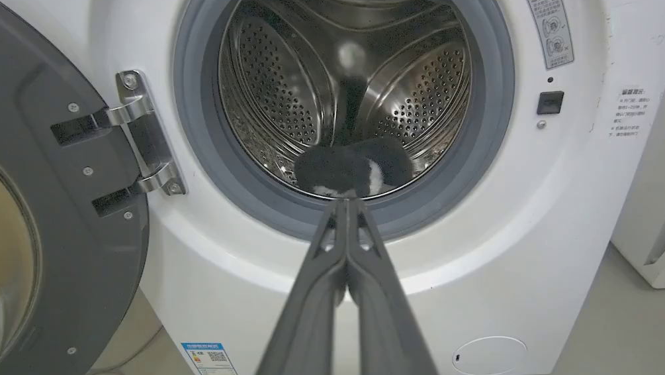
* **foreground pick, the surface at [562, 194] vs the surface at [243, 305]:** the surface at [562, 194]
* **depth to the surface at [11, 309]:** 26.8 centimetres
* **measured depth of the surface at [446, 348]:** 47.9 centimetres
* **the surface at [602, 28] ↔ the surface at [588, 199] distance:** 17.4 centimetres
